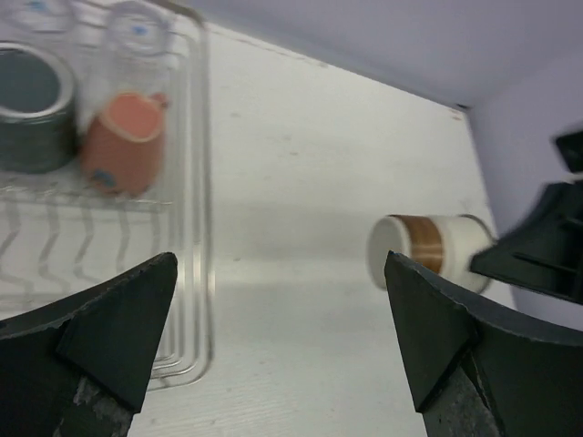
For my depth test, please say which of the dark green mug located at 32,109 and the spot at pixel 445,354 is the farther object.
The dark green mug located at 32,109
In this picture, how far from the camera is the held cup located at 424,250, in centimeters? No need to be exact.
~28 cm
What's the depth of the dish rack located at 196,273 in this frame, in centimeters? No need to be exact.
~43 cm
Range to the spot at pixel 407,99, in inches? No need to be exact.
~31 in
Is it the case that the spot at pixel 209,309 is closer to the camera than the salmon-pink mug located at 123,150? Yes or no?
No
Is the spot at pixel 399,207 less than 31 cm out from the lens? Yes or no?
No
